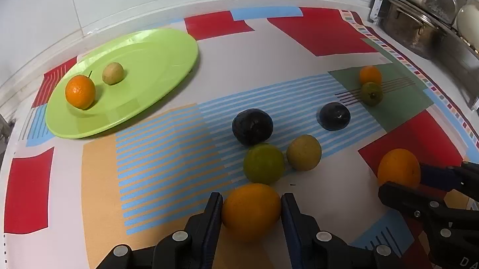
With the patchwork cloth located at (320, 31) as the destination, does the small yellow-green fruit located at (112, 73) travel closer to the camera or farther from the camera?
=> Farther
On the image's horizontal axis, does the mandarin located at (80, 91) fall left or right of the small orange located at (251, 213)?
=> Left
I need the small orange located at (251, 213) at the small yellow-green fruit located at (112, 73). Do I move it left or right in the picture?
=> Left
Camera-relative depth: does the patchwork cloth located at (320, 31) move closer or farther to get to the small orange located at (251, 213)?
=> Closer
